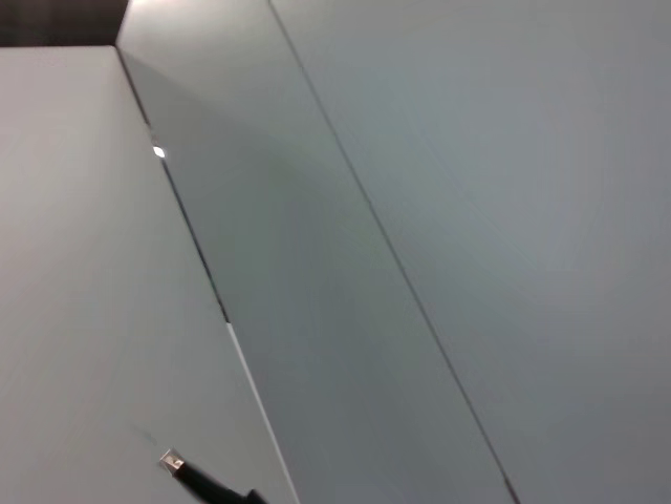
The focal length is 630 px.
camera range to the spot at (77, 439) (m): 0.832
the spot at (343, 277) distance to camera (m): 0.767
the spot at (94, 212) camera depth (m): 0.975
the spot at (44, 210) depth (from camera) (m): 0.942
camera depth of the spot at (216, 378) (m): 0.944
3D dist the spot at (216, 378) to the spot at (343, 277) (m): 0.302
